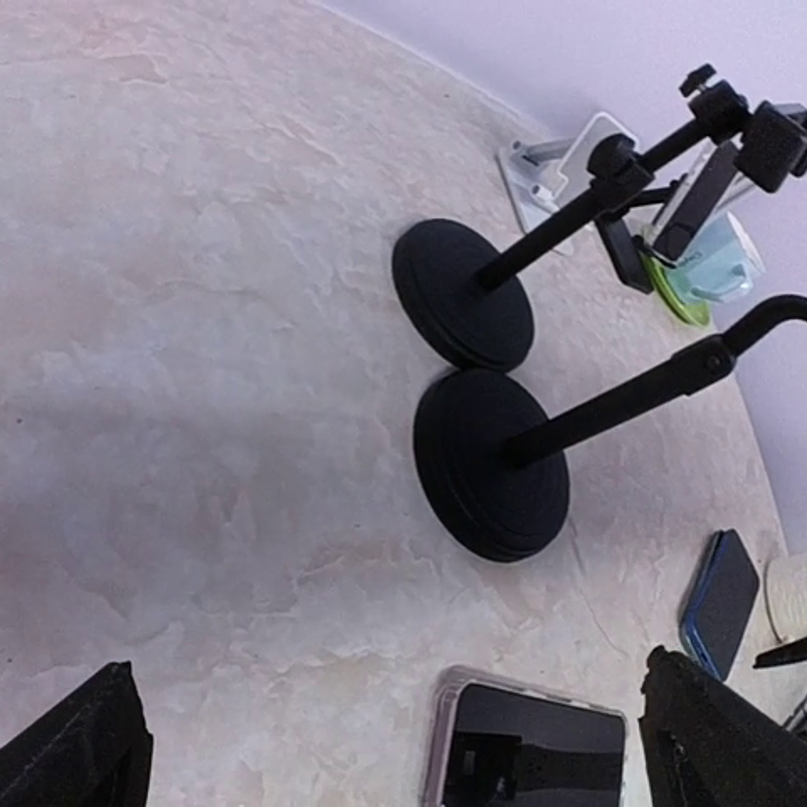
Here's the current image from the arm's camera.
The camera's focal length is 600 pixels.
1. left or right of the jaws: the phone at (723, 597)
Right.
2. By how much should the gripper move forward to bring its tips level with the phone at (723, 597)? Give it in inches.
9.6 inches.
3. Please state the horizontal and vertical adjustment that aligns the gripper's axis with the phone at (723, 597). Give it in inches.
Right 11.0 inches; down 9.5 inches.
